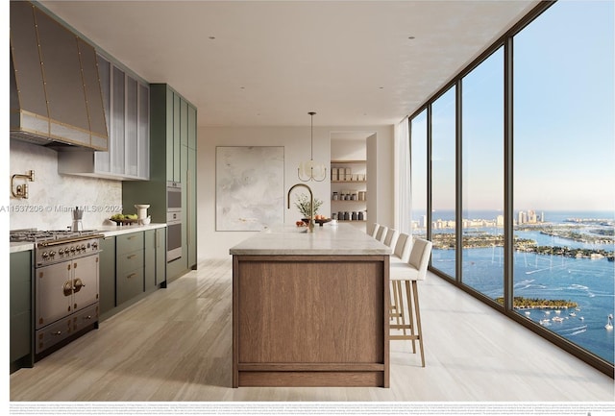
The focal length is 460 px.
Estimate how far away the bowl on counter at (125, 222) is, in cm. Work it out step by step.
Opposite edges: (111, 222), (137, 221)
Actual span ≈ 31.5 cm
Span in pixels = √((137 − 111)² + (222 − 221)²) = 26 px
Depth = focal length × actual span ÷ span in pixels = 460 × 31.5 ÷ 26 = 557.3 cm
